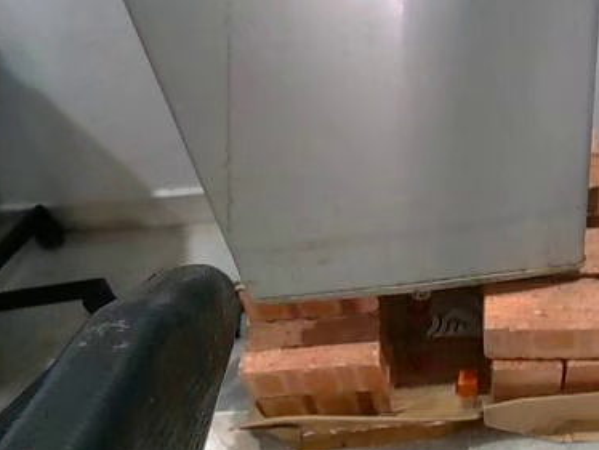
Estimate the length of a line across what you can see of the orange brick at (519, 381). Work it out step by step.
Real size ≈ 9.0 cm
Opposite edges: (492, 381), (561, 381)
Apparent size = 561 - 492 = 69 px
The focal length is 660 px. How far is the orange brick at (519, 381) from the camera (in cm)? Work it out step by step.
Distance = focal length · real size / apparent size = 660 · 9.0 / 69 = 86.1 cm
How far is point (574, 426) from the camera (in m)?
0.889
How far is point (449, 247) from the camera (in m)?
0.804
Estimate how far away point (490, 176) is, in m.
0.740
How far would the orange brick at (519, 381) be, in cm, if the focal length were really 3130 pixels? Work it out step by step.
Distance = focal length · real size / apparent size = 3130 · 9.0 / 69 = 408.3 cm
